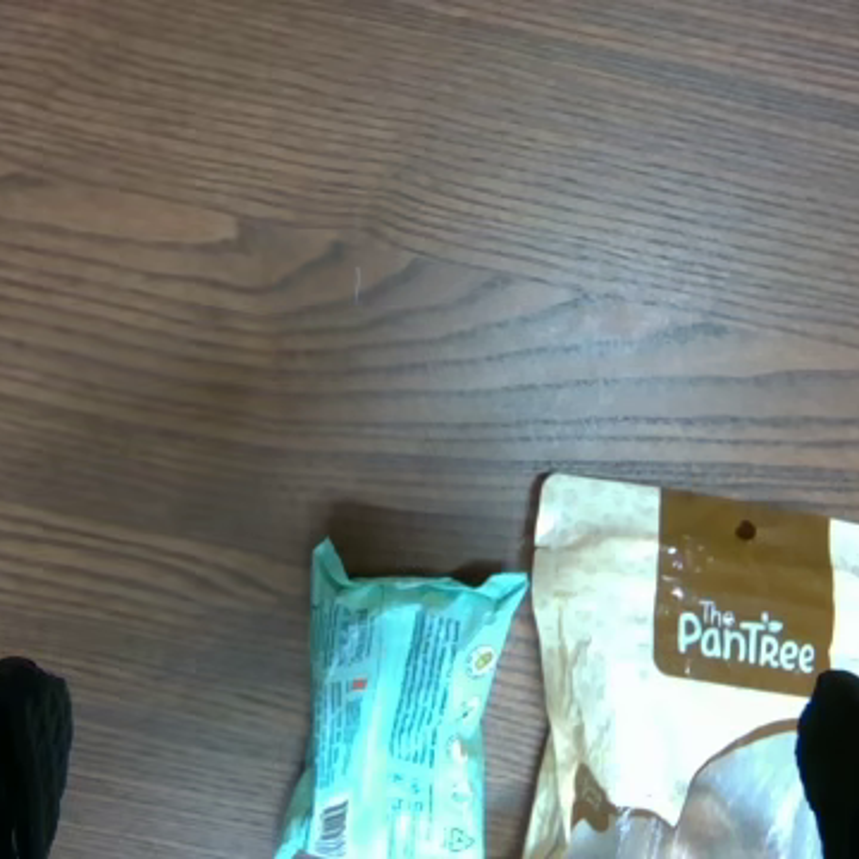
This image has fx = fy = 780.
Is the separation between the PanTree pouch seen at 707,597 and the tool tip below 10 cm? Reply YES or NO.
NO.
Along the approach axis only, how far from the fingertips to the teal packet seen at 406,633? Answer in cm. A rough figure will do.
14 cm.
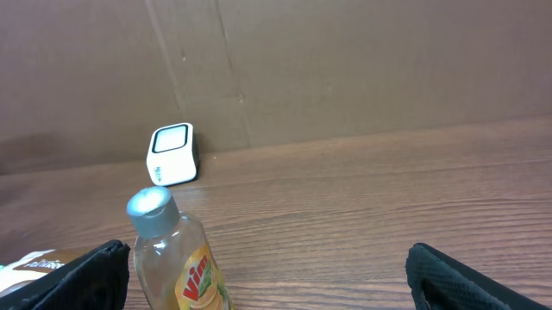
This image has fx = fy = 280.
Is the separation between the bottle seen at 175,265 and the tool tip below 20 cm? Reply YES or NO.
YES.
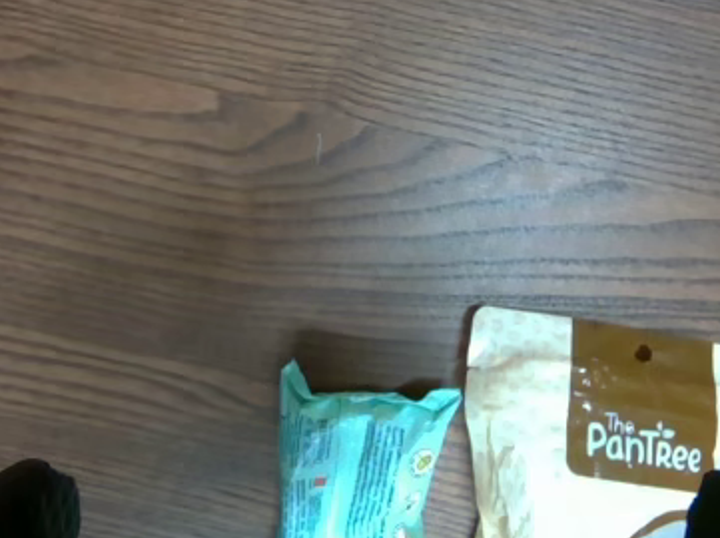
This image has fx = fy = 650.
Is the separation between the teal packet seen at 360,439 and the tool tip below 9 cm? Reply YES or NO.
NO.
